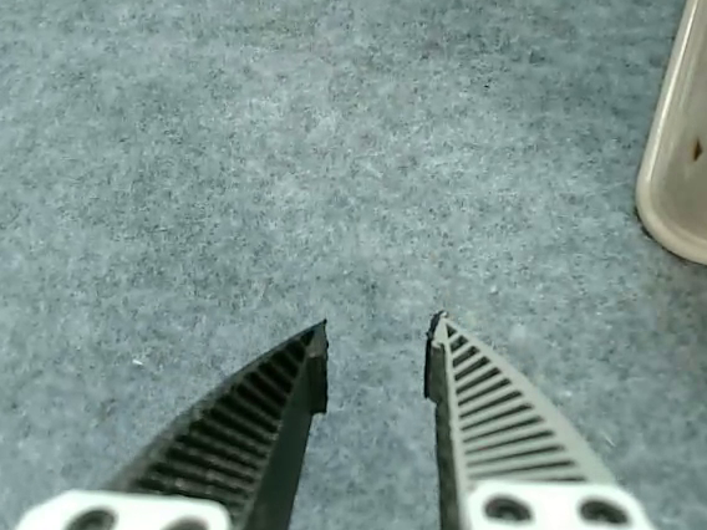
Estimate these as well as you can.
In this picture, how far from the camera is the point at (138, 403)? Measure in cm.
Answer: It's 16.0 centimetres away.
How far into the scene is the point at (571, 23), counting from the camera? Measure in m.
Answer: 0.169 metres from the camera.
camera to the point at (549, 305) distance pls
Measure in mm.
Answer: It's 146 millimetres away.
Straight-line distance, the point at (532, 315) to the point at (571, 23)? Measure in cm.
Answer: 9.1 centimetres
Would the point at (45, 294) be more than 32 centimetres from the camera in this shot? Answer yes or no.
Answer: No
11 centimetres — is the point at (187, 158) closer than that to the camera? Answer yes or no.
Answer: No
